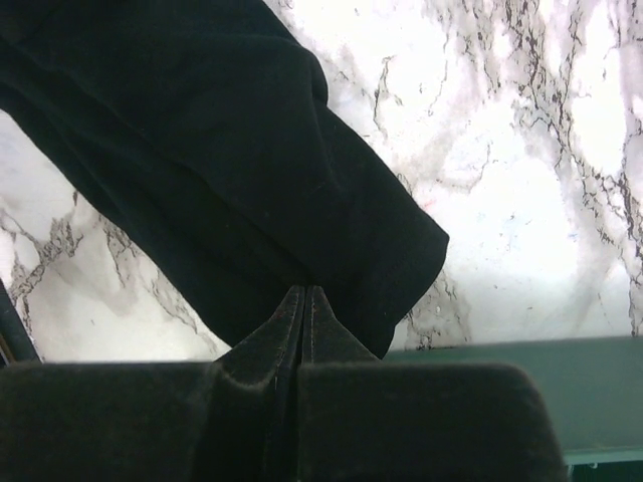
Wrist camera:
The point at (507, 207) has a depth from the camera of 7 in.
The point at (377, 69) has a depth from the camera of 7 in.
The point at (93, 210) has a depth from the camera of 7 in.
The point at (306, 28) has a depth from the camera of 6 in.
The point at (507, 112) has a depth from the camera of 7 in.
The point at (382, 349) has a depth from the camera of 7 in.
